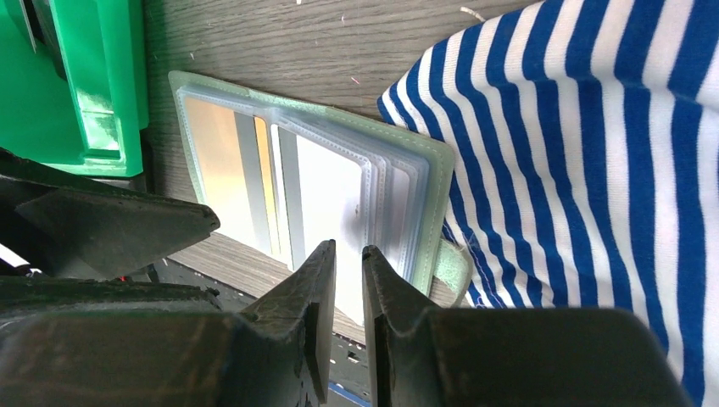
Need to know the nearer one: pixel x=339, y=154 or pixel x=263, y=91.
pixel x=339, y=154
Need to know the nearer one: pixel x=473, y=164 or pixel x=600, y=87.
pixel x=600, y=87
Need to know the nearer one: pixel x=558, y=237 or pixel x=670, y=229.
pixel x=670, y=229
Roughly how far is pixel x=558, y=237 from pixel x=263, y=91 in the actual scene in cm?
about 13.5 cm
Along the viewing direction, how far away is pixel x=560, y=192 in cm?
about 10.6 cm
